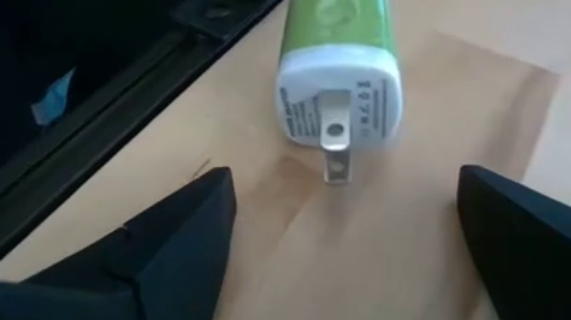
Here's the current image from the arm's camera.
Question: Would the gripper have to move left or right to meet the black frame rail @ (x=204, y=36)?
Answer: left

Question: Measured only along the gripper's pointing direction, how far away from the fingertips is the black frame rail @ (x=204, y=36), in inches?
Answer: ~1.9 inches

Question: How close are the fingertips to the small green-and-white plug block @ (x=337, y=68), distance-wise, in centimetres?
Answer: ~2.8 centimetres

